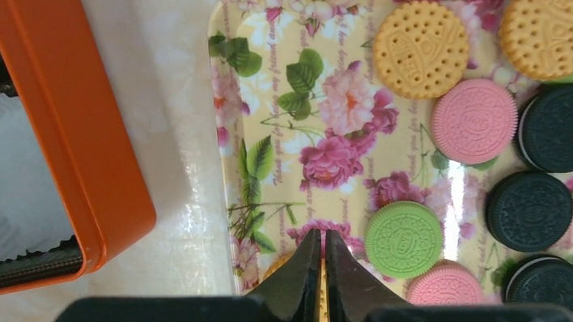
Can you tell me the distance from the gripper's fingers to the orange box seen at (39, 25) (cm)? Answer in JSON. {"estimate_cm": 15.3}
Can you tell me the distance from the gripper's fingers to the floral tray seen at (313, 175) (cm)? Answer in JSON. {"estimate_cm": 5.7}
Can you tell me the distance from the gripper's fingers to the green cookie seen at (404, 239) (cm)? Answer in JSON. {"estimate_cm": 6.6}
